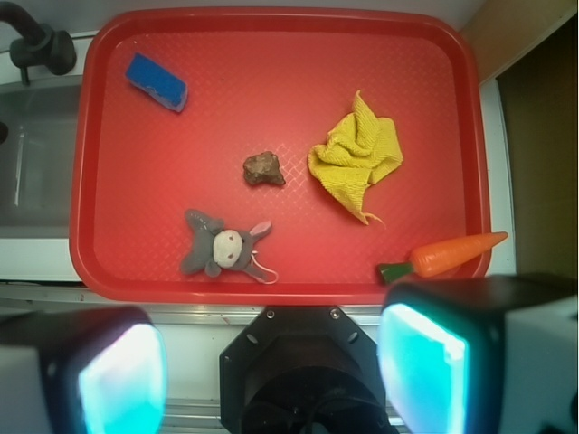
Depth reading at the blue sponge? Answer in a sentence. In this image, the depth of the blue sponge is roughly 284 mm.
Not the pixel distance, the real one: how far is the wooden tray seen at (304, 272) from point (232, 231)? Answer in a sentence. This photo doesn't show any wooden tray.
